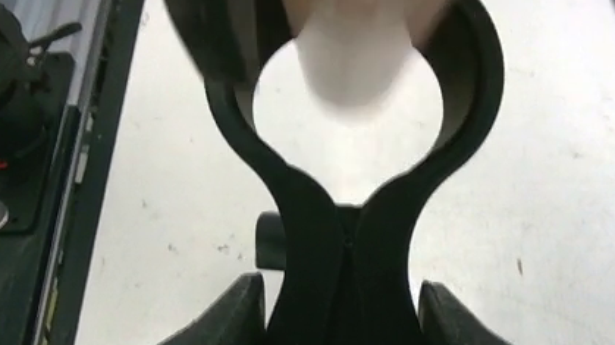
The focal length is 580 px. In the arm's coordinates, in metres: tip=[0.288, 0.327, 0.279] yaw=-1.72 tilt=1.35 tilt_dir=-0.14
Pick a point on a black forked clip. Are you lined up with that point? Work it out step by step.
Black forked clip: pixel (342, 338)
Where the gripper would land, going straight down: (342, 270)
Gap right in the image ≈ 0.001 m
Gap up in the image ≈ -0.025 m
Image right, in the arm's axes = (cos(yaw), sin(yaw)) = (cos(-1.72), sin(-1.72)) = (-0.149, -0.989)
Image up, in the arm's axes = (-sin(yaw), cos(yaw)) = (0.989, -0.149)
Move = gap right * image right + gap up * image up = 0.001 * (-0.149, -0.989) + (-0.025) * (0.989, -0.149) = (-0.025, 0.003) m
Goal = tip + move = (0.288, 0.327) + (-0.025, 0.003) = (0.263, 0.330) m
Length of the move = sqrt((-0.025)^2 + 0.003^2) = 0.025 m
Lined up (within 0.02 m)? 0.025 >= 0.02, so no
